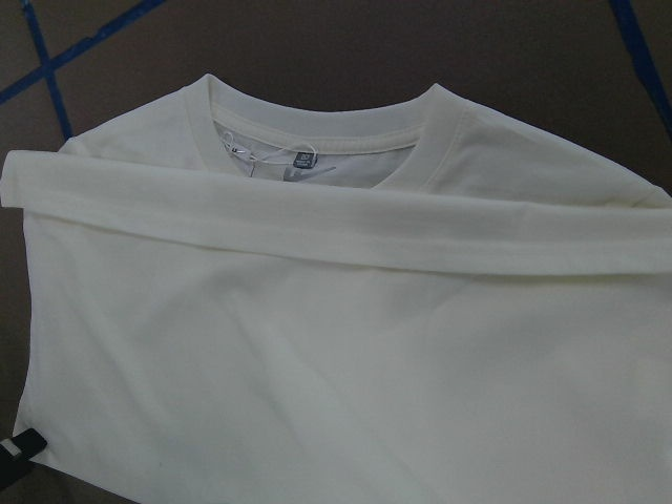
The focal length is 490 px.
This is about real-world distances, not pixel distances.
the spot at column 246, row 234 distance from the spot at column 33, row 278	0.204 meters
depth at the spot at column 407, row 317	0.313 meters
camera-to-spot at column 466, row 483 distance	0.303 meters
